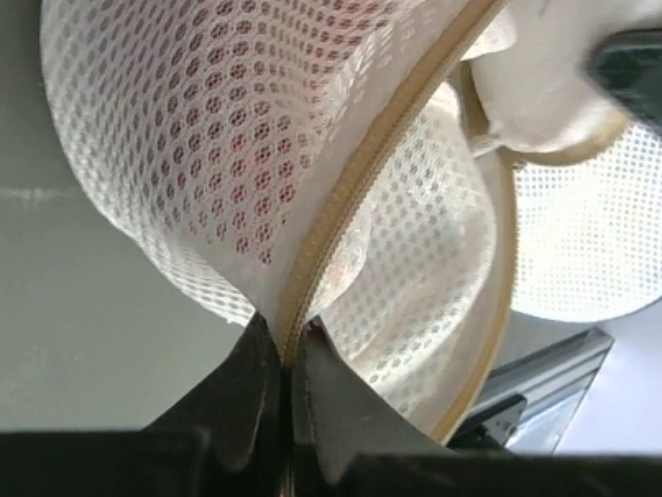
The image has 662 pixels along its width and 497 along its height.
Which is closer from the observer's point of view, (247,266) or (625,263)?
(247,266)

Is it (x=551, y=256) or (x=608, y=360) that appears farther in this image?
(x=608, y=360)

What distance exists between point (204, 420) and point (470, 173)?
14.0 cm

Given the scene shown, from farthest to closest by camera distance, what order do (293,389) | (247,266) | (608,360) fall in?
(608,360)
(247,266)
(293,389)

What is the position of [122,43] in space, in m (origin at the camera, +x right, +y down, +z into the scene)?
(-0.046, -0.046, 0.139)

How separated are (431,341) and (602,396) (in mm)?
718

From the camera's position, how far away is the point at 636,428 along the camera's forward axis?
31.34 inches

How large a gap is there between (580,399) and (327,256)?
0.805 meters

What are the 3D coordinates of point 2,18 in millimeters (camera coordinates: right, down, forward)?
(-86, -60, 160)

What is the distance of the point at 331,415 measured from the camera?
0.278 ft

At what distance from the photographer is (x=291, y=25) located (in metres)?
0.138

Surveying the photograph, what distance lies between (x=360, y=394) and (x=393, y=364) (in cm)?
9.2

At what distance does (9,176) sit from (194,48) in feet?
0.282

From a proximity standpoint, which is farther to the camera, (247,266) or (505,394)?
(505,394)

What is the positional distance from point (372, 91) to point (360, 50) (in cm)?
1.8

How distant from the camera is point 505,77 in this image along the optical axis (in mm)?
191

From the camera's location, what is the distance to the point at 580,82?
177 mm

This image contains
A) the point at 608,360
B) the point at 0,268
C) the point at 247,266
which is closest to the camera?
the point at 247,266

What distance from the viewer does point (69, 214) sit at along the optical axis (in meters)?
0.203

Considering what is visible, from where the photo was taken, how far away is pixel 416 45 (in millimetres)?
130

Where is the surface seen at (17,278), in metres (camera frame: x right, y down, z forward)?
(-0.102, 0.010, 0.201)

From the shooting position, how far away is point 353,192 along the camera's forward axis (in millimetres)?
115

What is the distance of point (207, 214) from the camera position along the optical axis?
129 millimetres
